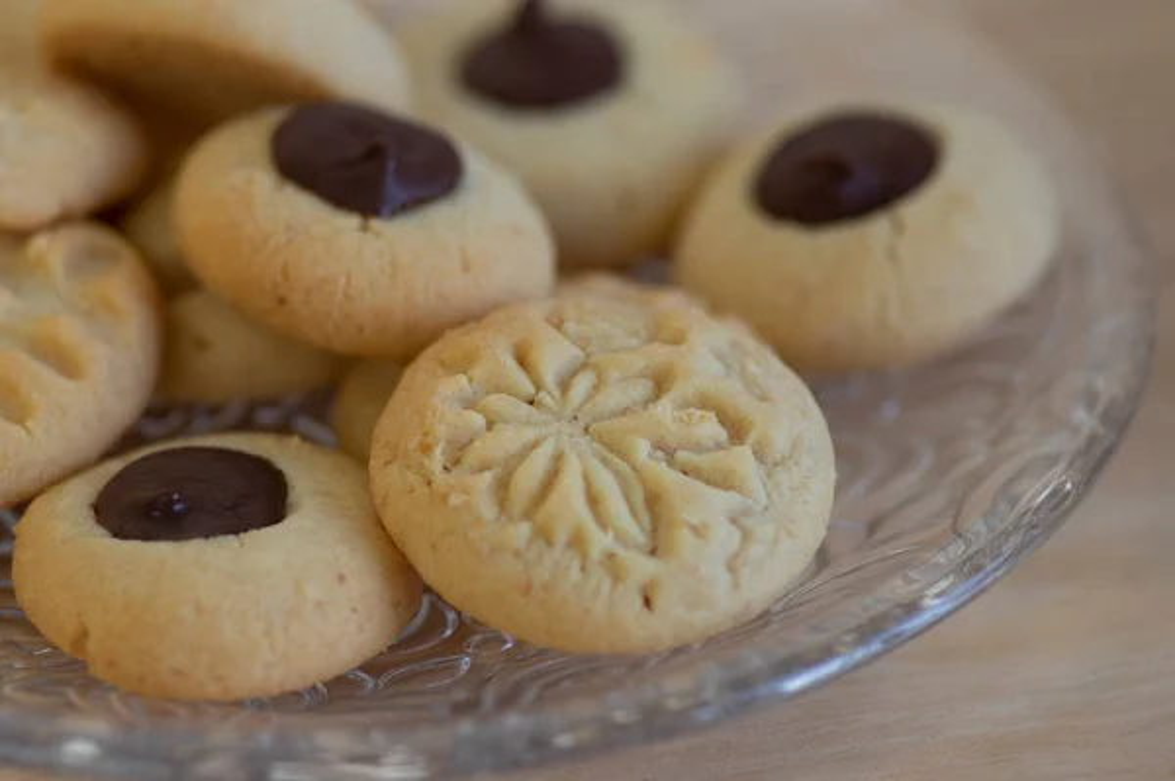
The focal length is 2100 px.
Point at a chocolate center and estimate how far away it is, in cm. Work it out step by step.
Location: (192, 496)
Opposite edges: (94, 505), (286, 488)
Apparent span = sqrt((286 - 94)^2 + (505 - 488)^2) = 193 px
True span: about 2.0 cm
Distance = focal length * true span / apparent span = 2100 * 2.0 / 193 = 21.8 cm
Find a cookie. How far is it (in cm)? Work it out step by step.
Location: (606, 472)
Opposite edges: (371, 460), (833, 488)
Apparent span = sqrt((833 - 371)^2 + (488 - 460)^2) = 463 px
True span: about 4.8 cm
Distance = focal length * true span / apparent span = 2100 * 4.8 / 463 = 21.8 cm
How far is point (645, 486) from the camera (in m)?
0.218
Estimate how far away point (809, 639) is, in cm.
21.5
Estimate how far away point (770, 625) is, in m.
0.218
